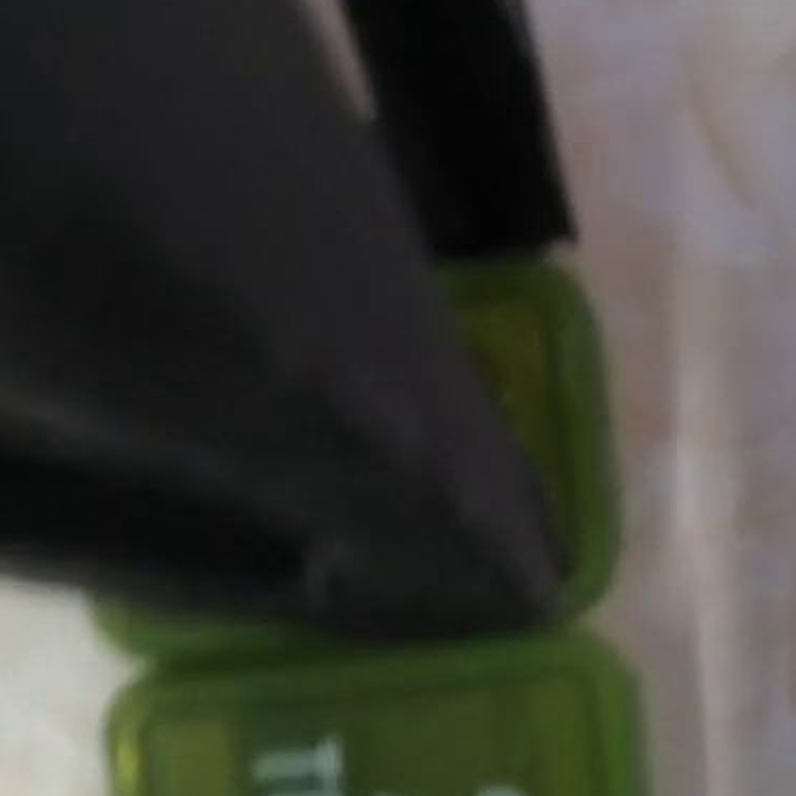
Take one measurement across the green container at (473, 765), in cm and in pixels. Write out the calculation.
Actual span ≈ 4.1 cm
Opposite edges: (111, 763), (641, 763)
Apparent span = 641 − 111 = 530 px
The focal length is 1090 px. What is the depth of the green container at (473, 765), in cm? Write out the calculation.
Depth = focal length × actual span ÷ apparent span = 1090 × 4.1 ÷ 530 = 8.4 cm
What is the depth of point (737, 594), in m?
0.104
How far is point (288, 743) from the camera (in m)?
0.079
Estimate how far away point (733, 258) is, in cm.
10.6
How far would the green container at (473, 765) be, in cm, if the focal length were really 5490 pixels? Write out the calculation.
Depth = focal length × actual span ÷ apparent span = 5490 × 4.1 ÷ 530 = 42.5 cm
